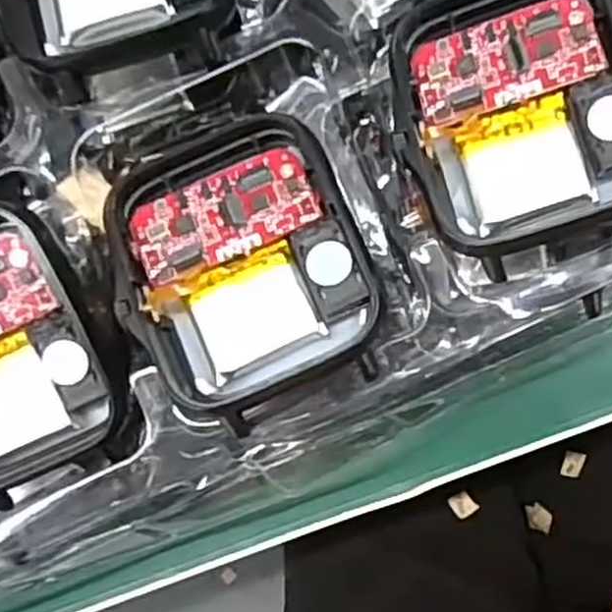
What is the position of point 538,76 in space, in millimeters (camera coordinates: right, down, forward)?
(38, -37, 120)

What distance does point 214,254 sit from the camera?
12.8 cm

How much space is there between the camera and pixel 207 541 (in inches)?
7.18

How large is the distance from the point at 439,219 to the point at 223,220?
3.5cm

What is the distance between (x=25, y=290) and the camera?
0.443ft

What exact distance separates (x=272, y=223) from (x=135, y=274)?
0.02 metres

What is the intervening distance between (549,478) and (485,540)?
0.206ft

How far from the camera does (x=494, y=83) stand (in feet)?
0.40

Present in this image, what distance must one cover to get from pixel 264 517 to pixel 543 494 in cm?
32.2

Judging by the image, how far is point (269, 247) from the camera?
0.13 m

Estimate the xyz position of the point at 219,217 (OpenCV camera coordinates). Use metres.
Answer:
(-0.013, -0.014, 0.129)

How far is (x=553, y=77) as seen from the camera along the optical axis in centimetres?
11.9

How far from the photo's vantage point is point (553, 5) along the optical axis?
0.395ft

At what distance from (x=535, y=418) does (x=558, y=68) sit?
3.57 inches

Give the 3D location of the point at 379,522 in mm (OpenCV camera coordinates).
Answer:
(44, 127, 435)

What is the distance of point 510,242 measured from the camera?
0.12m

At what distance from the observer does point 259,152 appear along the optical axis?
130 millimetres
